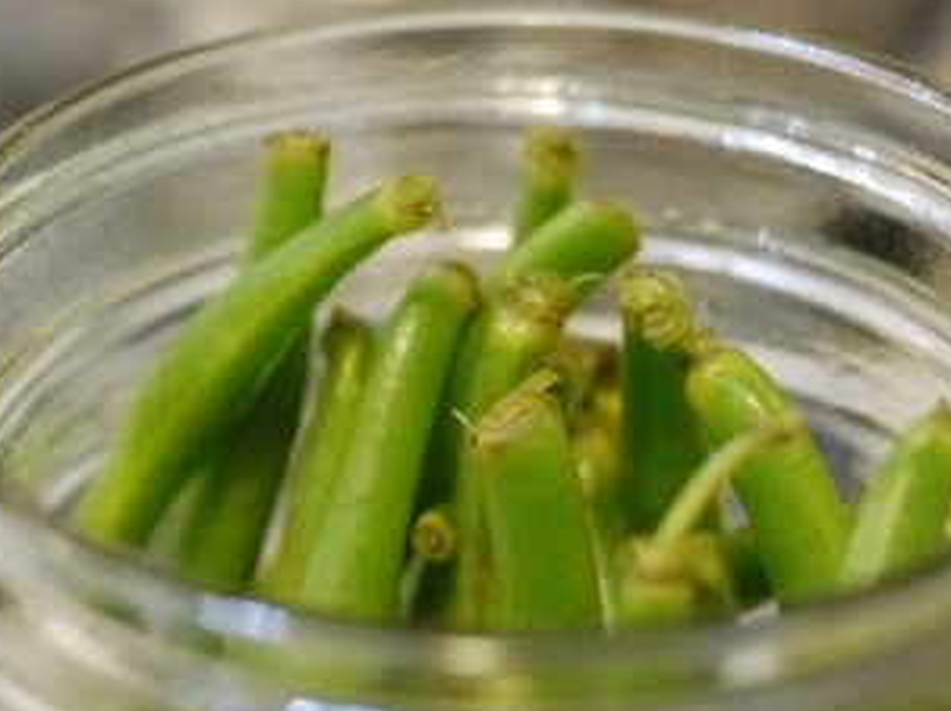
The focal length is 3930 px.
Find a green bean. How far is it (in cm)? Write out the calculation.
Pixel: (278, 407)
Endpoints: (218, 589), (307, 133)
Apparent size = √((307 - 218)² + (589 - 133)²) = 465 px
Real size ≈ 3.3 cm
Distance = focal length × real size / apparent size = 3930 × 3.3 / 465 = 27.9 cm
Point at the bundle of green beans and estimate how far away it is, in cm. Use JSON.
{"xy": [492, 435], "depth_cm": 24.5}
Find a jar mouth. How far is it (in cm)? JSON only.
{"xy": [467, 652], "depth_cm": 22.8}
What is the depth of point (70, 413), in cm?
29.6
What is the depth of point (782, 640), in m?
0.23
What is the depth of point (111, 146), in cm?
29.0
